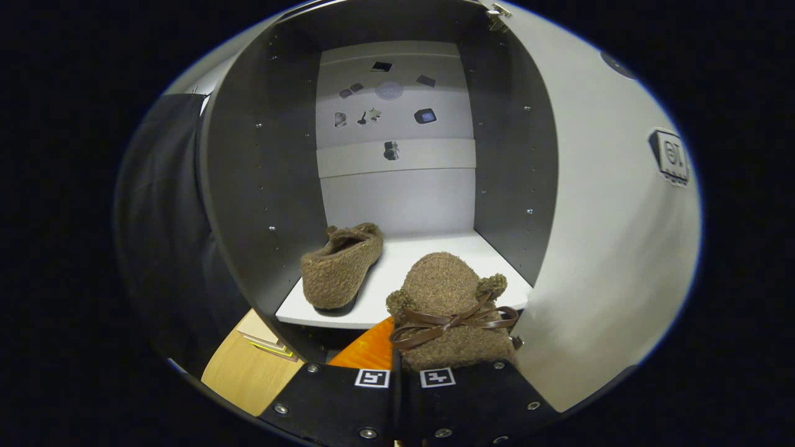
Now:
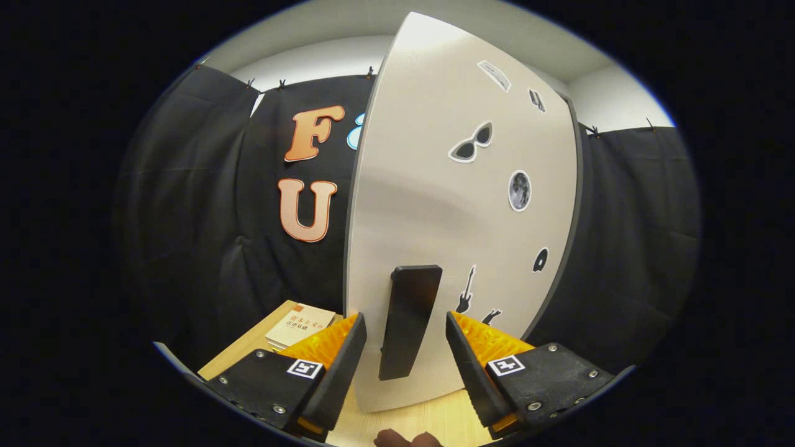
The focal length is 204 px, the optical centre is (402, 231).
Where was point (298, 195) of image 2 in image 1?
hidden
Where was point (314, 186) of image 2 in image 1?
hidden
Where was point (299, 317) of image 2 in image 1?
hidden
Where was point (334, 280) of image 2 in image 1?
hidden
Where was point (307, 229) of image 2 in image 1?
hidden
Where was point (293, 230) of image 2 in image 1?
hidden
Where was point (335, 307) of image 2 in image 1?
hidden
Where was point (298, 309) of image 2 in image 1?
hidden
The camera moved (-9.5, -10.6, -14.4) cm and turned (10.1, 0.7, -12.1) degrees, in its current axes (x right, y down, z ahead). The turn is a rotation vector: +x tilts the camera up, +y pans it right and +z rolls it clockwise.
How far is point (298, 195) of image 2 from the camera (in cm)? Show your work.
Match in image 1: hidden, so can't triangulate
Depth ≈ 74.2 cm
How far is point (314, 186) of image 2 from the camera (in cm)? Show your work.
Match in image 1: hidden, so can't triangulate
Depth ≈ 72.5 cm
